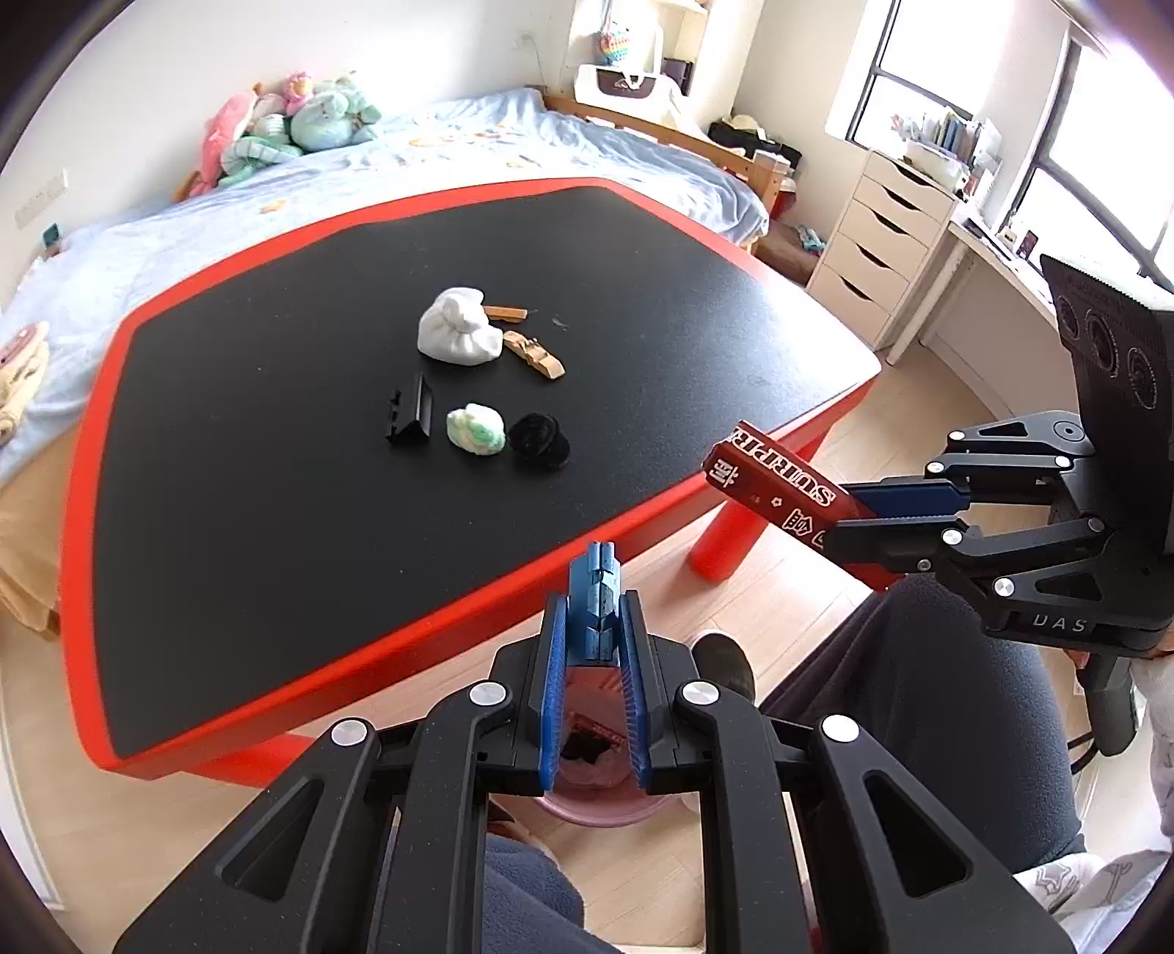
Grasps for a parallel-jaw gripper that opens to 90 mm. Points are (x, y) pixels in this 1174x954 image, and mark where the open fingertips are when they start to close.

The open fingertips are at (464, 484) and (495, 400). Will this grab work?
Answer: Yes

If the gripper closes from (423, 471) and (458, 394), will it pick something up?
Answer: No

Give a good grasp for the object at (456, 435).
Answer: [[486, 484], [521, 409]]

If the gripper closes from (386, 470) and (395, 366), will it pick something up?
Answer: No

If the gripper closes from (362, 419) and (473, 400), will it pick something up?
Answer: No

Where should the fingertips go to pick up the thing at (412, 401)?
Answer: [[410, 466], [413, 364]]

